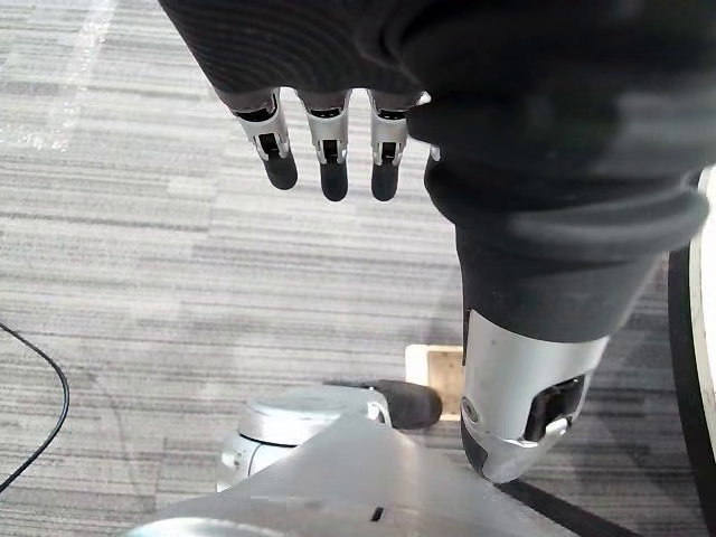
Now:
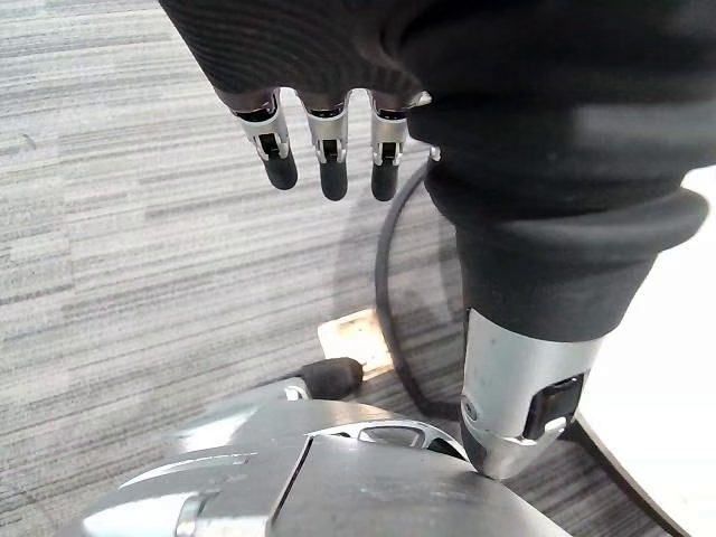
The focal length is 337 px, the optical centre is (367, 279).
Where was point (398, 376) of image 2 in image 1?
hidden
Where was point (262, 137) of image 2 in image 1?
on the gripper
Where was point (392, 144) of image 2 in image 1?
on the gripper
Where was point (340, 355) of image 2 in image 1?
[422, 383]
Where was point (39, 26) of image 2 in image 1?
out of view
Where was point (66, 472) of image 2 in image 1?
[149, 392]
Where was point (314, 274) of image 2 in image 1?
[420, 291]
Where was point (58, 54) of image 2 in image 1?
hidden
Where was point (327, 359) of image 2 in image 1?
[407, 382]
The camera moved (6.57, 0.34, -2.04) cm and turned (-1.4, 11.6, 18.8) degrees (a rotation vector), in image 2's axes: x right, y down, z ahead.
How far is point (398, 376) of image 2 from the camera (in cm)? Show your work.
Same point in image 1: hidden, so can't triangulate
Depth ≈ 57.5 cm
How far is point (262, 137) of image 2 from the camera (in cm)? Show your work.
Same point in image 1: it moves with the camera, so can't triangulate
Depth ≈ 14.8 cm
